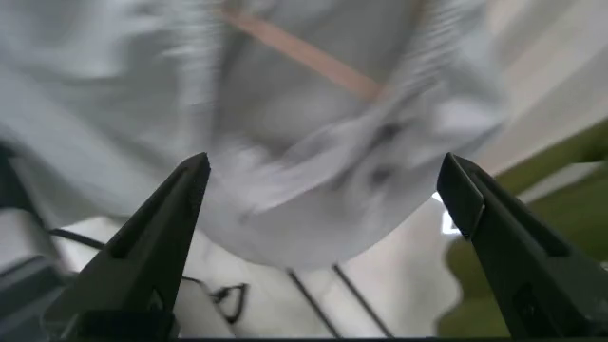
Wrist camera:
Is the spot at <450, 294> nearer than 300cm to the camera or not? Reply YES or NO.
YES
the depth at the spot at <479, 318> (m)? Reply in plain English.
The distance between the lens and the spot at <479, 318> is 0.528m.
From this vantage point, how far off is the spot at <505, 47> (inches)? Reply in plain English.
Relative to the camera, the spot at <505, 47> sits at a depth of 37.3in.
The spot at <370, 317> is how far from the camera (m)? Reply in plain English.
The camera sees the spot at <370, 317> at a depth of 1.020m.
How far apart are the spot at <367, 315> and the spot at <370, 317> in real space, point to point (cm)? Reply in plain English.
The distance separating the spot at <367, 315> and the spot at <370, 317> is roughly 1.1cm.
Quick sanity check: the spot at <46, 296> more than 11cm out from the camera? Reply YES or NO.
YES
